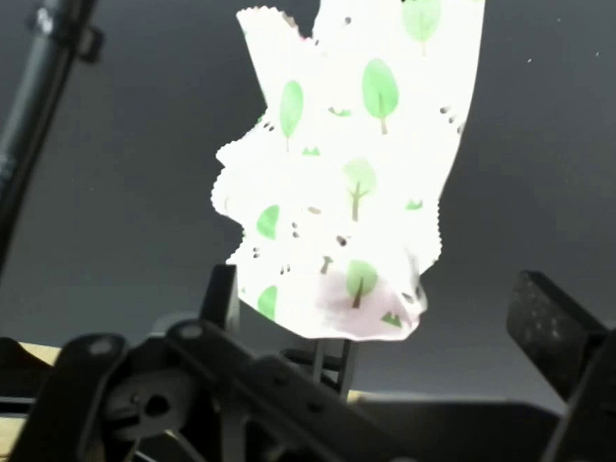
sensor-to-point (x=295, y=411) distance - 83 mm.
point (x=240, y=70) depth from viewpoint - 396 mm.
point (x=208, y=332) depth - 114 mm.
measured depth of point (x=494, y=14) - 369 mm.
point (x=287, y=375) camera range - 93 mm.
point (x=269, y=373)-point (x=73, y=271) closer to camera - Point (x=269, y=373).
